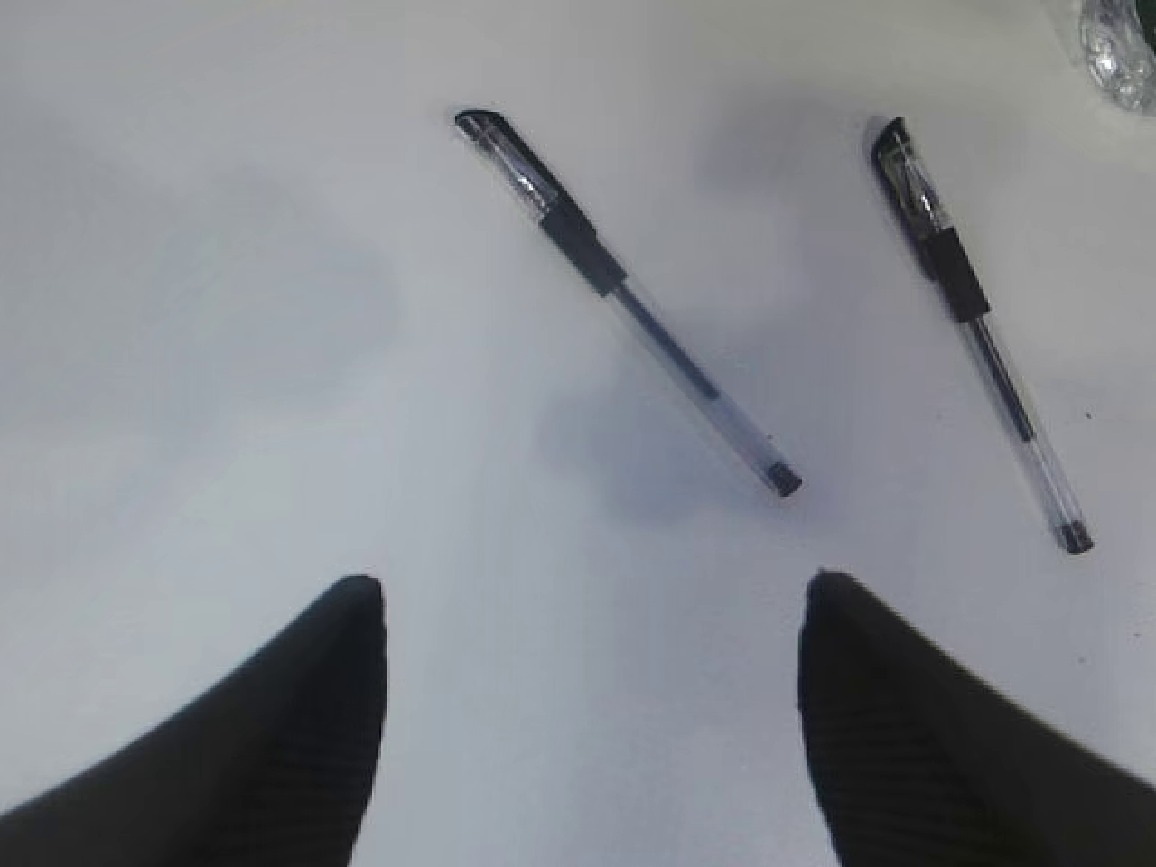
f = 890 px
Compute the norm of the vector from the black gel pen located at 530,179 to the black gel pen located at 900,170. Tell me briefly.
Roughly 11.8 cm.
